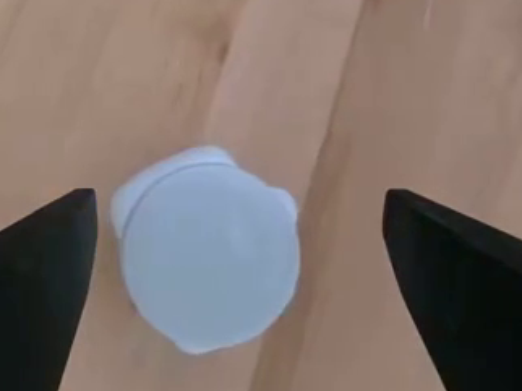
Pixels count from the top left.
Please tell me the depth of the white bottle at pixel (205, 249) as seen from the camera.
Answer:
Looks like 11.2 centimetres.
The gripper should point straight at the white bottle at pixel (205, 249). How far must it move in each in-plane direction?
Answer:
Shift 0.9 centimetres left and 0.9 centimetres down.
